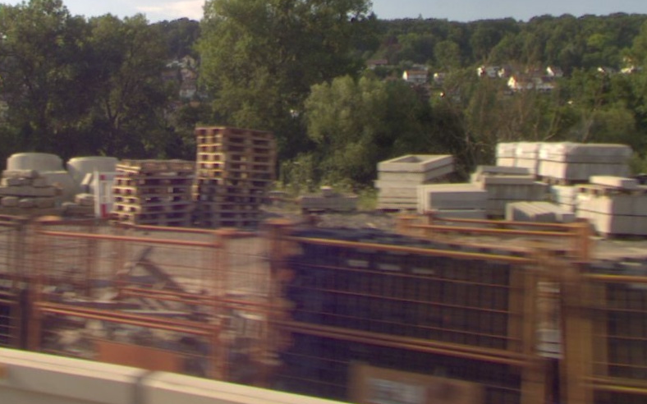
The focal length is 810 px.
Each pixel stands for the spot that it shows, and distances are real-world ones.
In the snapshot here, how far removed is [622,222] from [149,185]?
8263 millimetres

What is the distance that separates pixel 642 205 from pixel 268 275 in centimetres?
850

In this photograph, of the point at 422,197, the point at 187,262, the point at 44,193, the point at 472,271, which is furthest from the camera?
the point at 422,197

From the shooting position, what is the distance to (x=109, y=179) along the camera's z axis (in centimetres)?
1475

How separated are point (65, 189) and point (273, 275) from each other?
8009mm

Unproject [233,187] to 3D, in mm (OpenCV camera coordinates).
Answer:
(-1621, -242, 14560)

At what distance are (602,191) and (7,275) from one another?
11.0 meters

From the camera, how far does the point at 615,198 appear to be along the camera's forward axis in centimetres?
1565

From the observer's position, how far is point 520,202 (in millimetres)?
17586

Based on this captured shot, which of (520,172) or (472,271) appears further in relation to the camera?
(520,172)

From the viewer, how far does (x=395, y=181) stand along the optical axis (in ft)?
59.8

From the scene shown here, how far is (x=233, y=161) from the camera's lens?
1471 centimetres

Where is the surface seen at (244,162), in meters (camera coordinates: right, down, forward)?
(-1.54, -0.72, 15.56)

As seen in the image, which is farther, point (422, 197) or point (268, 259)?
point (422, 197)

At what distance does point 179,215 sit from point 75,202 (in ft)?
11.5

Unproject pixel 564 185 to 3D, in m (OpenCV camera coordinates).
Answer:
(4.54, -0.36, 17.30)

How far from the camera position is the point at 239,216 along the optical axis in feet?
48.2

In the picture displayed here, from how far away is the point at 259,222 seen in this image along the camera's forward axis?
15.0m

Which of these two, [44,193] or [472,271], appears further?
[44,193]

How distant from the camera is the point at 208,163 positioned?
1477cm

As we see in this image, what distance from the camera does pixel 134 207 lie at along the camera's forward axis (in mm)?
13547

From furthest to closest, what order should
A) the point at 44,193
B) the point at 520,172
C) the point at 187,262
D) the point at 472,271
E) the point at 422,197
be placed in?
the point at 520,172, the point at 422,197, the point at 44,193, the point at 472,271, the point at 187,262

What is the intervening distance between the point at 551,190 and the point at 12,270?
12.0 metres
